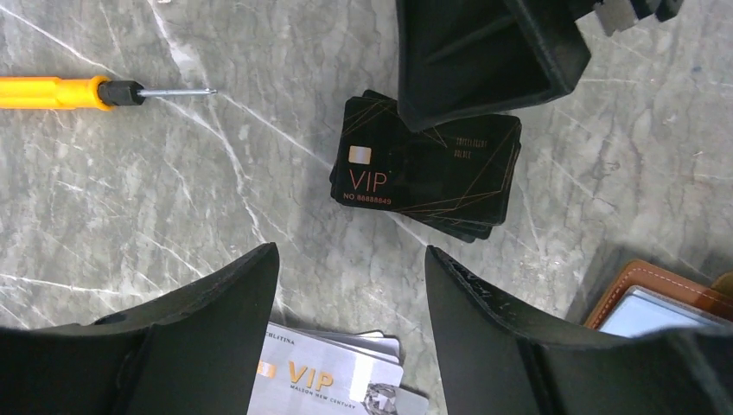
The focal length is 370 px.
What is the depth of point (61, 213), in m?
0.229
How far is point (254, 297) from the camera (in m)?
0.119
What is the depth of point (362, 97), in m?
0.193
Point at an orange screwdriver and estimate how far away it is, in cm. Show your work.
Location: (60, 92)
Edge pixels: (107, 78), (107, 110)
Span in pixels = 110 - 78 = 32 px
Physical span: about 1.7 cm
Distance = focal length * physical span / span in pixels = 370 * 1.7 / 32 = 19.7 cm
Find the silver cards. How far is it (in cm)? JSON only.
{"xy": [328, 379], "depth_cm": 20.9}
